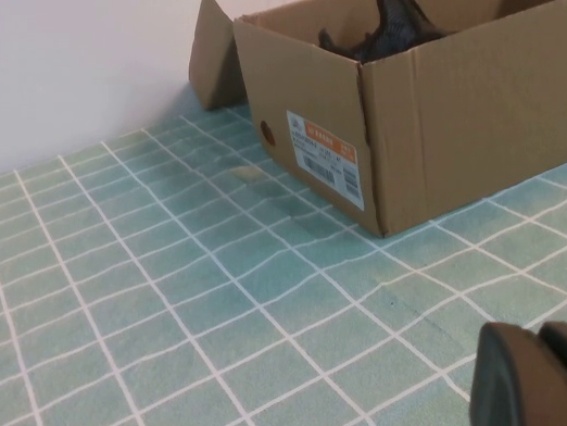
The camera is separated from the orange-and-white label at (325, 157) by 19 inches.
Along the camera's viewing axis, point (539, 425) is 3 inches out.
Point (430, 71) and the orange-and-white label at (325, 157) sit about 4 inches from each other.
Relative to the camera, point (187, 214) sits at a depth of 21 inches.
